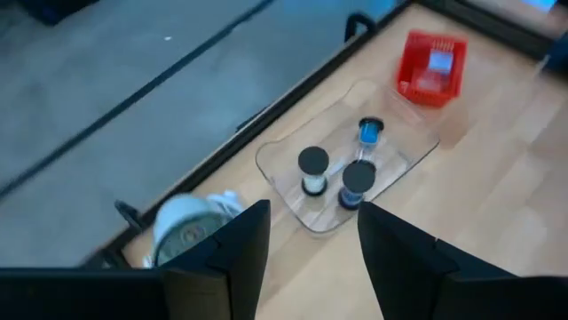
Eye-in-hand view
The distance between the lens and the point at (311, 49) is one hundred eighty-three centimetres.
The point at (93, 17) appears at a camera distance of two hundred seventeen centimetres.
From where the picture was taken, the point at (505, 203) is about forty-eight centimetres away.
The photo places the point at (13, 224) at a depth of one hundred forty-seven centimetres.
Measured from the camera, the point at (540, 101) is fifty-five centimetres away.
The distance between the camera and the point at (200, 297) comes out to five centimetres.
